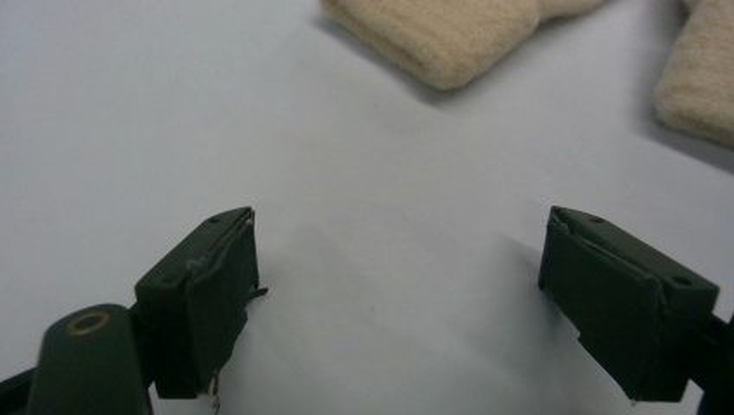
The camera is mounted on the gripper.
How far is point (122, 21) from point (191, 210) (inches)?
About 4.2 inches.
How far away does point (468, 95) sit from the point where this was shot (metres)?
About 0.141 metres.
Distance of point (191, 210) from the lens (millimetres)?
About 119 millimetres.
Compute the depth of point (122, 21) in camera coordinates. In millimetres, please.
About 163 millimetres.
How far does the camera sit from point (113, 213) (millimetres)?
About 119 millimetres.
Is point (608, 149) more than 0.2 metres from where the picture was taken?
No.
